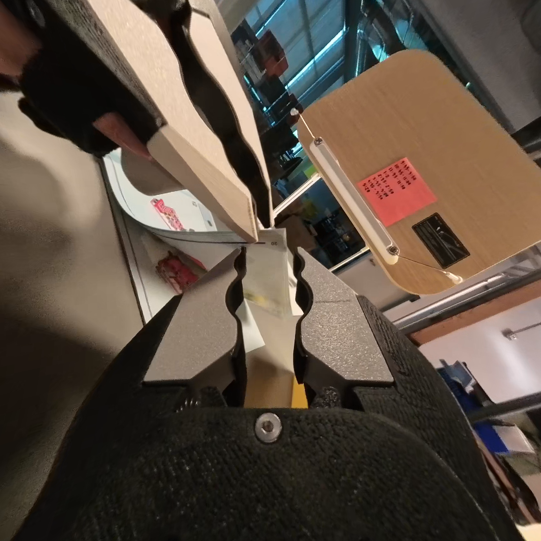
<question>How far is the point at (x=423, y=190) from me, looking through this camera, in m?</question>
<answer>It's about 0.317 meters away.</answer>
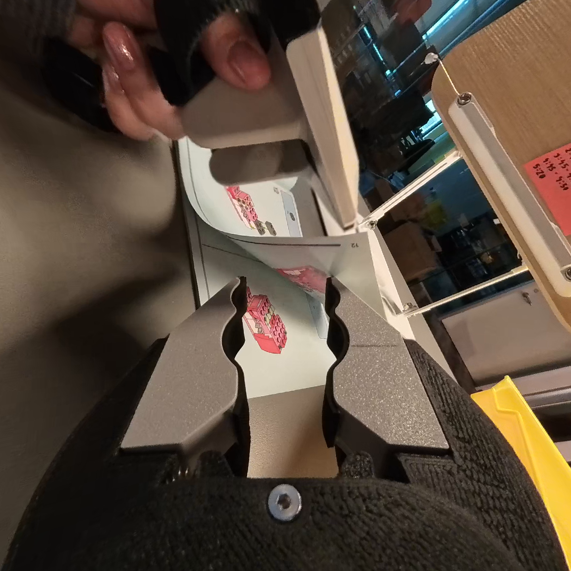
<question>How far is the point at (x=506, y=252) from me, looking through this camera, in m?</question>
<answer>It's about 3.609 meters away.</answer>
